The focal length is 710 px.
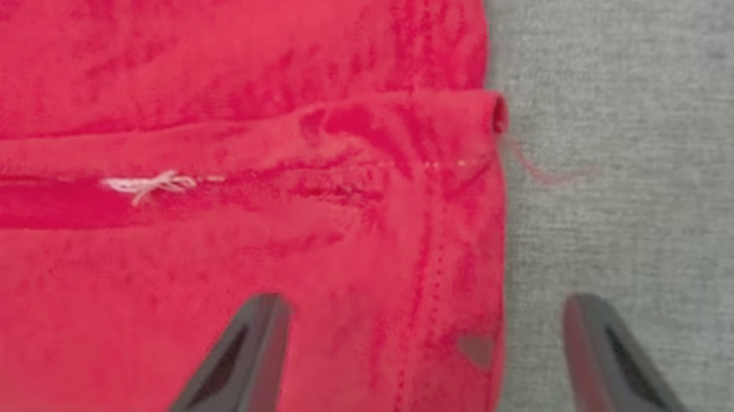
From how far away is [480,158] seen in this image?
14.3cm

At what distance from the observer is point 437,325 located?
137 mm

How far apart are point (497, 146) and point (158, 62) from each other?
0.079 m

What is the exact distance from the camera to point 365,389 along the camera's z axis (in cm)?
13.8

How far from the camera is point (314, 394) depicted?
0.140 metres

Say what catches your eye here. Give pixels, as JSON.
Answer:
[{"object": "loose red thread", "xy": [560, 179]}]

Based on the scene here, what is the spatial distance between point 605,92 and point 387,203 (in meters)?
0.055

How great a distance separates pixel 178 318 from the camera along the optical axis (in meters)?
0.149

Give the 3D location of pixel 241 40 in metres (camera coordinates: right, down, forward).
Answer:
(-0.028, -0.037, 0.162)

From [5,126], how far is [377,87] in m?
0.085

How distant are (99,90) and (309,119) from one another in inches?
1.95

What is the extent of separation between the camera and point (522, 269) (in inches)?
5.86

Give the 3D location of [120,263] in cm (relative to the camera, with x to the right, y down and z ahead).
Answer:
(-5.2, 1.2, 15.2)

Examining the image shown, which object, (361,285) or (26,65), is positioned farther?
(26,65)

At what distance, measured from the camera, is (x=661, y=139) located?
151 millimetres

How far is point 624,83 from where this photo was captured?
15.4 cm

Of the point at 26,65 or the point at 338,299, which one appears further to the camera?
the point at 26,65
